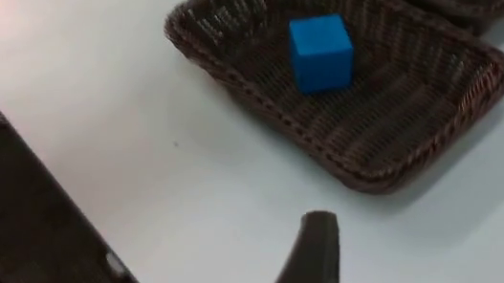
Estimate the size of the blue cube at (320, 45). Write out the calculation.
Actual span ≈ 6.9 cm
Endpoints: (317, 17), (326, 90)
Span in the image = √((326 − 317)² + (90 − 17)²) = 74 px
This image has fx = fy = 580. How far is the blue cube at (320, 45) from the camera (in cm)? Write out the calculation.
Distance = focal length × actual span / span in the image = 580 × 6.9 / 74 = 54.1 cm
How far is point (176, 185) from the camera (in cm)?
49.4
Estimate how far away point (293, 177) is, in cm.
49.6
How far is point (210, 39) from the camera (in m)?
0.59
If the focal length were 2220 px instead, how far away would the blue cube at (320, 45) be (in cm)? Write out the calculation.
Distance = focal length × actual span / span in the image = 2220 × 6.9 / 74 = 207.0 cm
